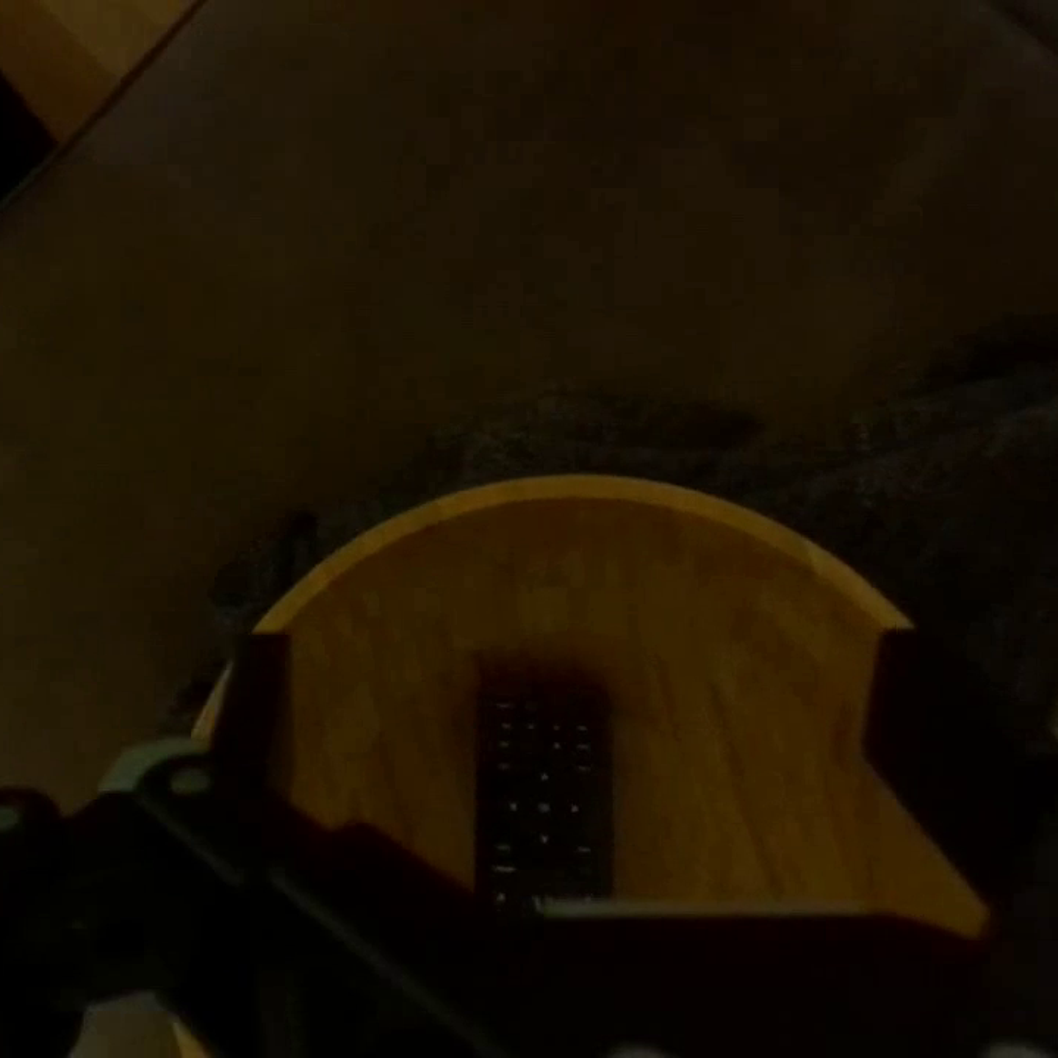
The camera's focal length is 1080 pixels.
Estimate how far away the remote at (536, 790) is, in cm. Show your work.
Physical size ≈ 5.5 cm
Opposite edges: (476, 790), (613, 790)
Size in pixels = 613 − 476 = 137 px
Distance = focal length × physical size ÷ size in pixels = 1080 × 5.5 ÷ 137 = 43.4 cm
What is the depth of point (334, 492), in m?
0.562
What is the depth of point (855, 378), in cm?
54.8
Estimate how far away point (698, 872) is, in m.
0.448
